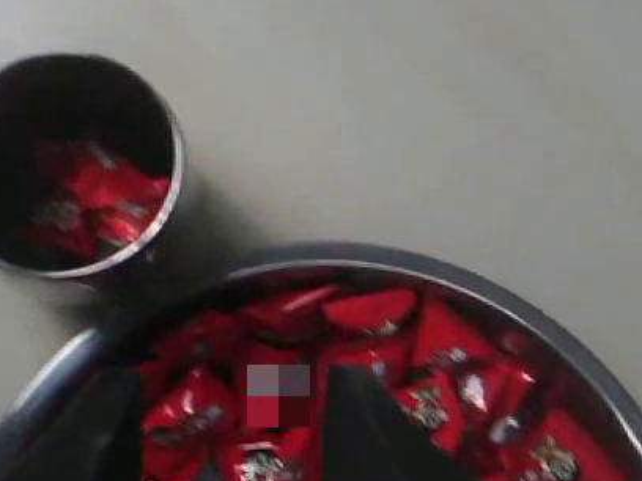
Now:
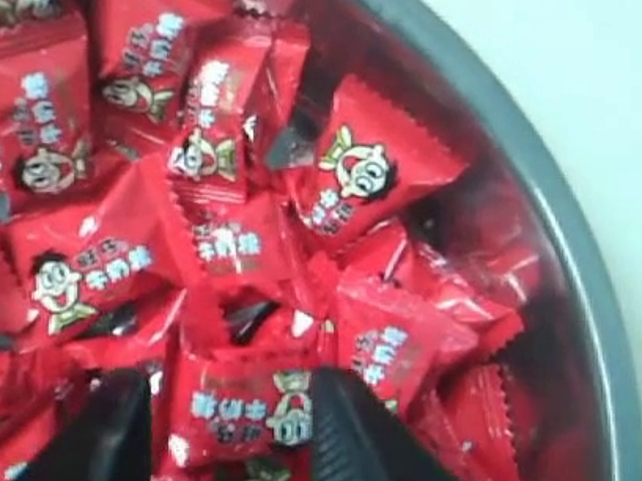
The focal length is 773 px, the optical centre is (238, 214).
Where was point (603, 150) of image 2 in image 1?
out of view
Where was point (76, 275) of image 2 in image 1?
out of view
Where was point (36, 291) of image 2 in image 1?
out of view
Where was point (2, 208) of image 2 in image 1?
hidden
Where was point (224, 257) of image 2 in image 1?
out of view
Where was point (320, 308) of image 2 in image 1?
out of view
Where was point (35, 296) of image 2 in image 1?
out of view
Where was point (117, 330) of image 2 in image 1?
out of view
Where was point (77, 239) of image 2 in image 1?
hidden
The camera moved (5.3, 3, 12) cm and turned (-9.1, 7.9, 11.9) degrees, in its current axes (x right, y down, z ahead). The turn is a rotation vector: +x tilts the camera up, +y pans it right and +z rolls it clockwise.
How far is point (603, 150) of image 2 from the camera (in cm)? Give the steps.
Same point in image 1: out of view, so can't triangulate
Depth by eye ≈ 19.2 cm
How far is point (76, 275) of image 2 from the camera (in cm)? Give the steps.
Same point in image 1: out of view, so can't triangulate
Depth by eye ≈ 15.6 cm
